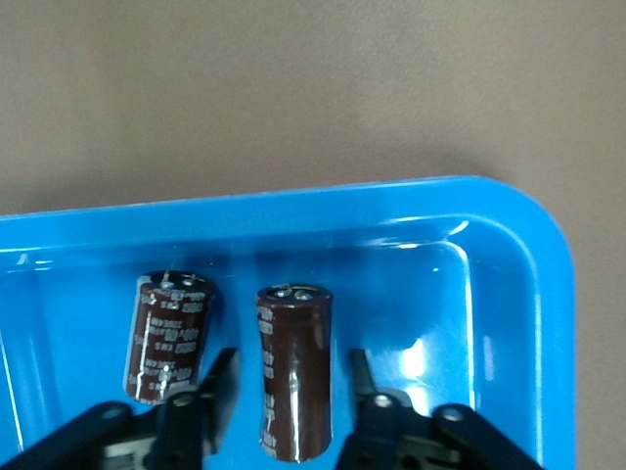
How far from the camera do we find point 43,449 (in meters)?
0.09

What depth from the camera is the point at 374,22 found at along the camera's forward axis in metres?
0.14

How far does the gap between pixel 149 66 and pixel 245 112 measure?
0.04m

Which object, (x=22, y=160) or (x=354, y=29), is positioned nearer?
(x=354, y=29)

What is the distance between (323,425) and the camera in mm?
135

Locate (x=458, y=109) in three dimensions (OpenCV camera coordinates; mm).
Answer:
(55, -50, 146)

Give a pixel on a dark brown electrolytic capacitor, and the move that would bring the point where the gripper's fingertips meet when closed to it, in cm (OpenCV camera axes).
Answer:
[293, 372], offset (0.3, -1.7, -3.7)

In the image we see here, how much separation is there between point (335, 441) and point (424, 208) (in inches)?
4.47

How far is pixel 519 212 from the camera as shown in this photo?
11.7 cm

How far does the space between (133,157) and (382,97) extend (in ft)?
0.35

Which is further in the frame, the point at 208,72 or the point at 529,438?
the point at 208,72

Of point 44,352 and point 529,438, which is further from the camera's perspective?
point 44,352

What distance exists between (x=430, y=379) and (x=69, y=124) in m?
0.19

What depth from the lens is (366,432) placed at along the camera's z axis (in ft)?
0.31

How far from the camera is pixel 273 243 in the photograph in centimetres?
15.5

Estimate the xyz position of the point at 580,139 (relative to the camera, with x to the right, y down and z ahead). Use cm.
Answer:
(10.1, -3.8, 14.3)

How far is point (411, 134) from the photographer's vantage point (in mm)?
149

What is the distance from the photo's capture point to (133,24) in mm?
155
